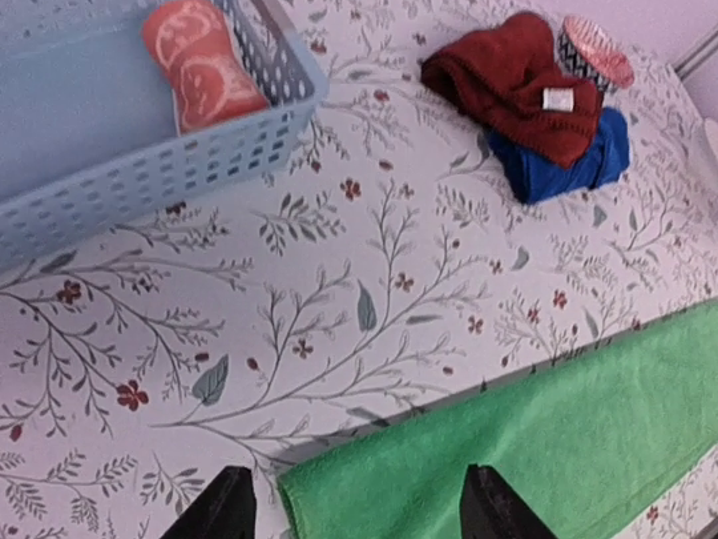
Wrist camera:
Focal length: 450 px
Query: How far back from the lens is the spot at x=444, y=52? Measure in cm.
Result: 35.9 centimeters
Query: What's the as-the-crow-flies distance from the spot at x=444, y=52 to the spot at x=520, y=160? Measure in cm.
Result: 11.5 centimeters
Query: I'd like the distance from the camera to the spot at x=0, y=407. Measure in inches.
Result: 8.0 inches
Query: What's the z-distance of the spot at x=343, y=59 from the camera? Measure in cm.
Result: 37.9 centimeters
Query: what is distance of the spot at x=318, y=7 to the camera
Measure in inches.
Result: 15.6 inches
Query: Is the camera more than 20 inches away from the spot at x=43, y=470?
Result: no
